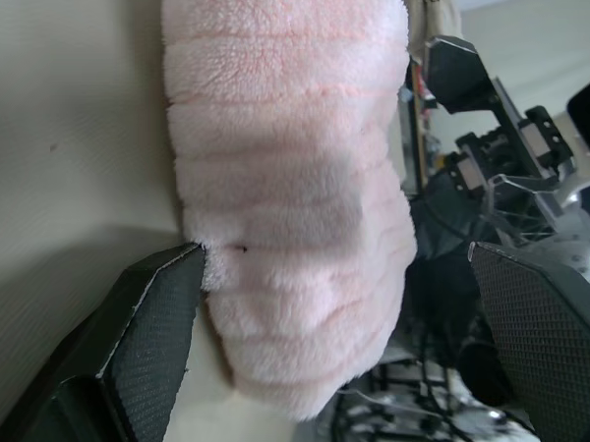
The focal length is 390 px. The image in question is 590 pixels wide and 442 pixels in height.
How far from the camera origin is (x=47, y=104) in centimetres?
7.2

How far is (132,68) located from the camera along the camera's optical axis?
0.084 metres

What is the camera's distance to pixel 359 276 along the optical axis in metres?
0.101

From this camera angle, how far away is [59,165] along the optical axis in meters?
0.074

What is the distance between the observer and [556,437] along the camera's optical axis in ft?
0.211

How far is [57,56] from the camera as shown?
0.075 meters

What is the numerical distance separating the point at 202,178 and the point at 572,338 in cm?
7.9

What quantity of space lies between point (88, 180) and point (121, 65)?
25 millimetres

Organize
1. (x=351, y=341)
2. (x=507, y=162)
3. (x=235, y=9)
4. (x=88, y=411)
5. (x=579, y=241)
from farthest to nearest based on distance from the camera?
(x=579, y=241), (x=507, y=162), (x=351, y=341), (x=235, y=9), (x=88, y=411)

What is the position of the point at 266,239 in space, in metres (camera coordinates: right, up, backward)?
(-0.007, -0.004, -0.093)

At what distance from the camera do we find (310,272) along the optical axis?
0.305 ft

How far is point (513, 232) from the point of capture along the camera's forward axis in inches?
7.78

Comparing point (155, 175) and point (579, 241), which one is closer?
point (155, 175)

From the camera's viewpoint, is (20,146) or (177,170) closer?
(20,146)

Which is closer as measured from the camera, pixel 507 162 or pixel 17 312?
pixel 17 312

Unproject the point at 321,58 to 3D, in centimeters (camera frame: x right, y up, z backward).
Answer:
(0.6, 3.6, -8.6)

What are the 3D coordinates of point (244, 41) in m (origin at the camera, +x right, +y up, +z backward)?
(-0.011, 0.038, -0.082)

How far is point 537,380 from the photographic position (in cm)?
7.1

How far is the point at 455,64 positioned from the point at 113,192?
17.1 cm

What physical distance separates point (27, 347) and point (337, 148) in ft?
0.233

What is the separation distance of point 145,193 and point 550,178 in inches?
7.78

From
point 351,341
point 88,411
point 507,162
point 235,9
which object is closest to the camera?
point 88,411

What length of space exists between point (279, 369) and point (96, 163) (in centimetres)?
6.4
